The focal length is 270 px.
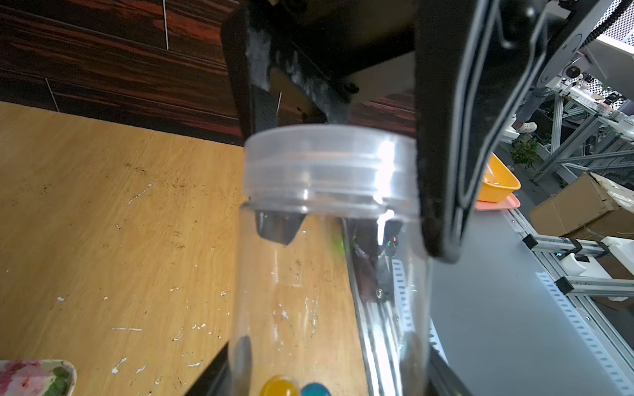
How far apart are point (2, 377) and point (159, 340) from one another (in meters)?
0.131

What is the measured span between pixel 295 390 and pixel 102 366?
1.150 feet

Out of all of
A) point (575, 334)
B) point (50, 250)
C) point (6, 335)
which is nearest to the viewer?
point (6, 335)

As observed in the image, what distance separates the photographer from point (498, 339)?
0.473 metres

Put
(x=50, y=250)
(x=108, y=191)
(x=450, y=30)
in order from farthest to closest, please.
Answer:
(x=108, y=191) > (x=50, y=250) > (x=450, y=30)

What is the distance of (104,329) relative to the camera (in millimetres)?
319

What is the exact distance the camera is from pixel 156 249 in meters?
0.403

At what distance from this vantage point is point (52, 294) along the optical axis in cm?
32.7

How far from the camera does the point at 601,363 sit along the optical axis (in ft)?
1.663

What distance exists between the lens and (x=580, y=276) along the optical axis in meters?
0.644

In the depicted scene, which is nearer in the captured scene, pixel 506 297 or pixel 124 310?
pixel 124 310

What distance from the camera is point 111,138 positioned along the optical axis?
52.2cm

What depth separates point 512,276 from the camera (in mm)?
604

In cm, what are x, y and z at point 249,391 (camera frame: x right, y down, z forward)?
(-1.7, 4.5, 6.7)

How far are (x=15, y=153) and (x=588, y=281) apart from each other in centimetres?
119.3

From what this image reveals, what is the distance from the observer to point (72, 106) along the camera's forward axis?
0.571 metres

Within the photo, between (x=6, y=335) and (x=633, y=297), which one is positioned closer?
(x=6, y=335)

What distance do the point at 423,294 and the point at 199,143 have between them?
0.612 m

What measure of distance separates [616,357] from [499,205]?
368mm

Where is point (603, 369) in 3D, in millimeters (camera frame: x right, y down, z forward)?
(542, 304, 499)

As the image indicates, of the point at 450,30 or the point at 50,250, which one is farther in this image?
the point at 50,250

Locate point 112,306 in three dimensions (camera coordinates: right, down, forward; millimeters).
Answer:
(-253, 126, 337)

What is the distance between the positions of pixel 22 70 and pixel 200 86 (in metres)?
0.316
